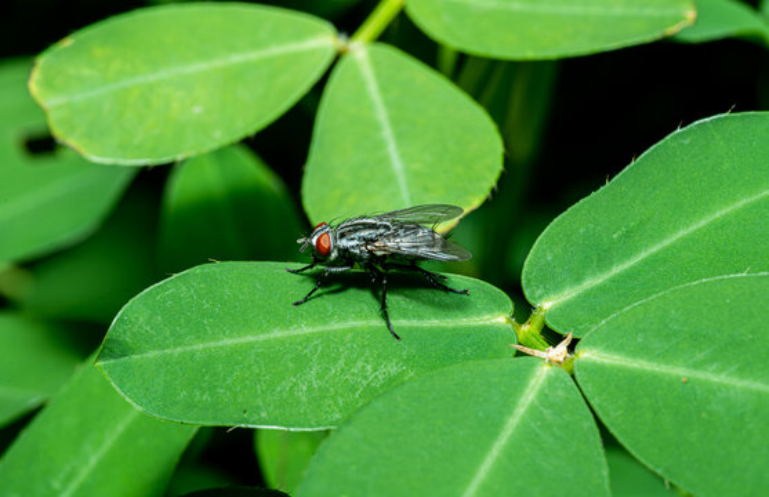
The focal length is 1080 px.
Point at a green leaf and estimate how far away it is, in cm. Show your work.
Pixel: (289, 345)
Edge pixels: (98, 358), (508, 325)
Span in pixels = sqrt((508 - 98)**2 + (358 - 325)**2) = 411 px
Real span ~ 2.1 cm
Depth = focal length * real span / span in pixels = 1080 * 2.1 / 411 = 5.5 cm
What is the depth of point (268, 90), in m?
0.072
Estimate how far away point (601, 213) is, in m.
0.059
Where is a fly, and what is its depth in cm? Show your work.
Pixel: (384, 247)
Edge pixels: (286, 269), (468, 251)
Span in pixels = sqrt((468 - 286)**2 + (269 - 251)**2) = 183 px
Real span ~ 1.2 cm
Depth = focal length * real span / span in pixels = 1080 * 1.2 / 183 = 7.1 cm
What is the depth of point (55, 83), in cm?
7.0
